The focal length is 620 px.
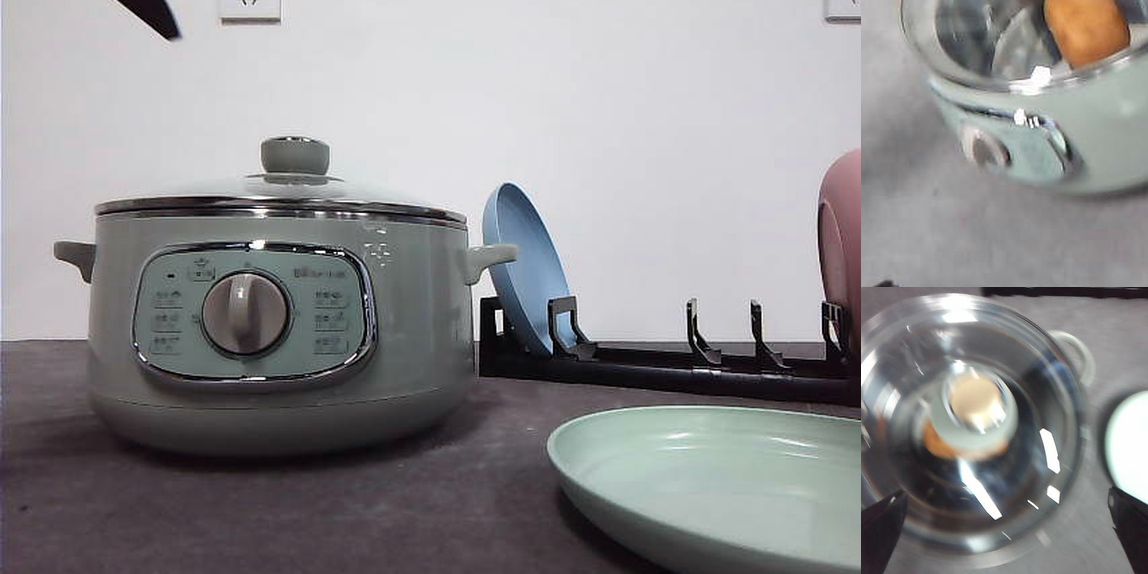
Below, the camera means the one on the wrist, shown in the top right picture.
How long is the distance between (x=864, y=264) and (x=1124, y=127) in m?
0.254

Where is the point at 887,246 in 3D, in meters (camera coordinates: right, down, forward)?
(-0.091, 0.082, 0.525)

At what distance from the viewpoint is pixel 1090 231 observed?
0.452m

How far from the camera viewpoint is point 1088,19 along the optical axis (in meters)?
0.446

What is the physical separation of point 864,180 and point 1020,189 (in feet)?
0.509

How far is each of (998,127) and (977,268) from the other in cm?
12.8

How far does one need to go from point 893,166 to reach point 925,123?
0.160 ft

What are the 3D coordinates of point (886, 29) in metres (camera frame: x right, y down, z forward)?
(-0.124, -0.122, 0.709)

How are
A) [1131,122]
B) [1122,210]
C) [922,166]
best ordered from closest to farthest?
[1131,122] → [1122,210] → [922,166]

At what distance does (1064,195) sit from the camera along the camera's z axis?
480 millimetres

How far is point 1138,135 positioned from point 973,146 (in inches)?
4.30

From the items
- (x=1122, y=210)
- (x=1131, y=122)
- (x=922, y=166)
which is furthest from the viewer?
(x=922, y=166)

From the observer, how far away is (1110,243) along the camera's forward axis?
17.27 inches

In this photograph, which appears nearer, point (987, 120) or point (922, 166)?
point (987, 120)

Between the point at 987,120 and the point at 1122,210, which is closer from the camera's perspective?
the point at 987,120

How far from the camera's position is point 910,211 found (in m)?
0.537

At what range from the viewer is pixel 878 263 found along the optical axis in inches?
20.43

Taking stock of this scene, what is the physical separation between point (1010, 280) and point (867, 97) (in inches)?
10.98

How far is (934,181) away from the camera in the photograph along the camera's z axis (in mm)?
546

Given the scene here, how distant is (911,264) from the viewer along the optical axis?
0.503 metres

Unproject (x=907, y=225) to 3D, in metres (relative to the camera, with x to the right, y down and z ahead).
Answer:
(-0.077, 0.067, 0.529)

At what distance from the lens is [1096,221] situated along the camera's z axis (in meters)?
0.454
